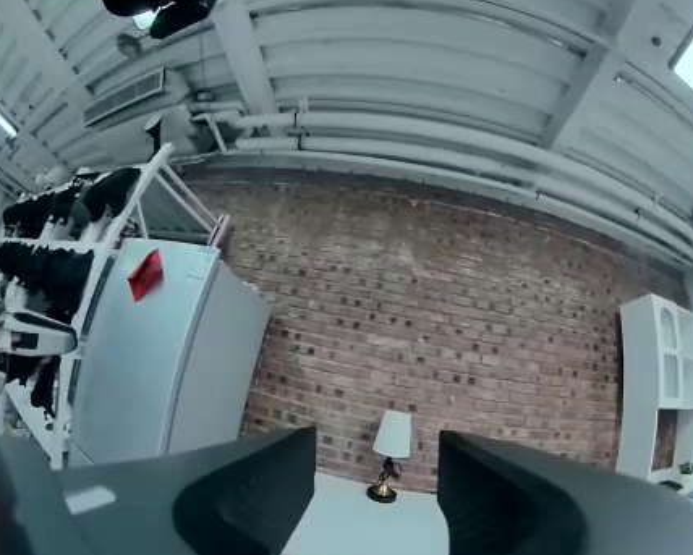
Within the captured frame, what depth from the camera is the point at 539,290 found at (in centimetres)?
118.0

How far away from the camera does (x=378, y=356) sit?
1.148 meters

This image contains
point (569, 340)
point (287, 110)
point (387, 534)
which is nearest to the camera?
point (387, 534)

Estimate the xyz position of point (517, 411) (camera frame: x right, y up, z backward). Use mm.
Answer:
(855, -666, -942)

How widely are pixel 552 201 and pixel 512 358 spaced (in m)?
1.061

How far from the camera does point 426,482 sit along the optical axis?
0.870 meters

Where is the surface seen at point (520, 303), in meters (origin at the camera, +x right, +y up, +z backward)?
(0.971, -0.126, -1.166)

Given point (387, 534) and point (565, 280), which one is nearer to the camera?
point (387, 534)

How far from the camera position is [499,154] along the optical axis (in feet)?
4.189

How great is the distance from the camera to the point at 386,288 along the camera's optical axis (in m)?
1.286

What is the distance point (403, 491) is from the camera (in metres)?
0.857

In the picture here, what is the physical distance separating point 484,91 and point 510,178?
22.21 inches

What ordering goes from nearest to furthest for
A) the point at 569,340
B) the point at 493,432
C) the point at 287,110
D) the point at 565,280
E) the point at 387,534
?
the point at 387,534 → the point at 493,432 → the point at 569,340 → the point at 565,280 → the point at 287,110

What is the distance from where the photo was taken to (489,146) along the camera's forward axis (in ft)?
3.673

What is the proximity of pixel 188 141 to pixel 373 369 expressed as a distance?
2.066 m

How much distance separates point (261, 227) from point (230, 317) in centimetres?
80.6

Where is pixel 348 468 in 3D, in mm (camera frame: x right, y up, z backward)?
(-9, -886, -945)

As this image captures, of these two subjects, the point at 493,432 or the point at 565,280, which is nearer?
the point at 493,432

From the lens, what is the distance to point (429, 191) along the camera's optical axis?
1.528m

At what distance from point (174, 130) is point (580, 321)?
3.016m

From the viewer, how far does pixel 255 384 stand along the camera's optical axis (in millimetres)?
1157

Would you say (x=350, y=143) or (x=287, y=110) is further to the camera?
(x=287, y=110)

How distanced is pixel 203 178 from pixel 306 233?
113.1cm
